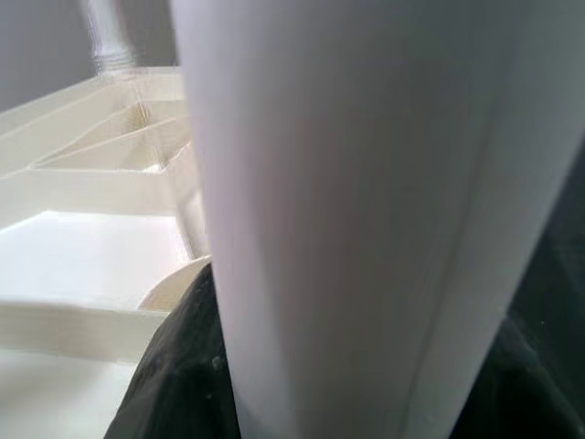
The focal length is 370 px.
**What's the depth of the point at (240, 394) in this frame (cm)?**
6.1 cm

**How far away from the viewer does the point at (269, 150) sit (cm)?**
5.0 cm

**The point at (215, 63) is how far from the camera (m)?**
0.048 m

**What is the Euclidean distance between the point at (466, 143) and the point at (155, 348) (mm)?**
55 mm

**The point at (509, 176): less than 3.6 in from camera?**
yes

